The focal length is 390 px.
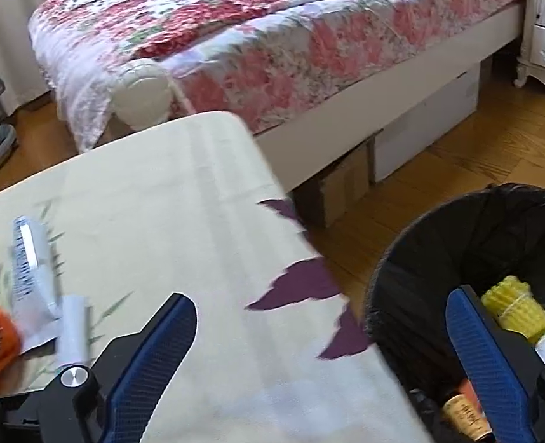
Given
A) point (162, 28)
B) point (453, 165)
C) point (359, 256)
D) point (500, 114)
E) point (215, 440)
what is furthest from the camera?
point (500, 114)

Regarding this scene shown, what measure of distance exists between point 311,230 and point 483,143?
72.5 cm

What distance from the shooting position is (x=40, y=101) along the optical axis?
240.1 cm

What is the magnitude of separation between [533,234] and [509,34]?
4.755 ft

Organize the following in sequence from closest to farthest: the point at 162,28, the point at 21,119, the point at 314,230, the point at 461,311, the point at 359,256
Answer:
the point at 461,311
the point at 162,28
the point at 359,256
the point at 314,230
the point at 21,119

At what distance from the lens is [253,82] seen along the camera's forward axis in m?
0.66

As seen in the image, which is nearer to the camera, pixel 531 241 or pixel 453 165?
pixel 531 241

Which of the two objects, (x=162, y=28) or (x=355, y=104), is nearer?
(x=162, y=28)

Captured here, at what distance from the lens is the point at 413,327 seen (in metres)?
0.27

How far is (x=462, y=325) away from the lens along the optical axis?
99 millimetres

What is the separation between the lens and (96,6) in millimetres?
1150

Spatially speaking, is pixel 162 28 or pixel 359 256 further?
pixel 359 256

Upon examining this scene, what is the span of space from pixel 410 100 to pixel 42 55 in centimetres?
114.6

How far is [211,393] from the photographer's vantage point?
0.540ft

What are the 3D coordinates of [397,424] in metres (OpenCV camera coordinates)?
(0.050, 0.087, 0.143)

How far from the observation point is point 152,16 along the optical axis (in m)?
0.68

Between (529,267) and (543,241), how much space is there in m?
0.03

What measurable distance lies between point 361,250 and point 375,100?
393 mm

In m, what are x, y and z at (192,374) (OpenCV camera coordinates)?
(-0.039, 0.072, 0.173)

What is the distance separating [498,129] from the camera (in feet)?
4.21

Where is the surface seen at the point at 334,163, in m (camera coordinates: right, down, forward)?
(0.156, -0.148, 0.972)

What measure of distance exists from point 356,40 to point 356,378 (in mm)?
766

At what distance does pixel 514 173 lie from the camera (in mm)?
1109
